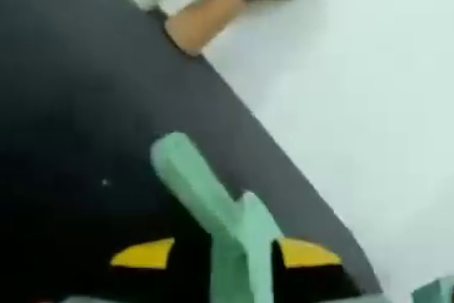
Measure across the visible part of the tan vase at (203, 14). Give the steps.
Physical size ≈ 7.1 cm
Edge pixels: (191, 2), (220, 31)
Apparent size = √((220 − 191)² + (31 − 2)²) = 41 px
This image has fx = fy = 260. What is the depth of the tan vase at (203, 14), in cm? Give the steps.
Depth = focal length × physical size ÷ apparent size = 260 × 7.1 ÷ 41 = 45.0 cm
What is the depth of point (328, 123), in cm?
64.0
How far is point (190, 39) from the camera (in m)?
0.44
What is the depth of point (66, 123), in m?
0.13
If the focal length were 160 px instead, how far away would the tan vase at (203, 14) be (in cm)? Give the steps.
Depth = focal length × physical size ÷ apparent size = 160 × 7.1 ÷ 41 = 27.7 cm
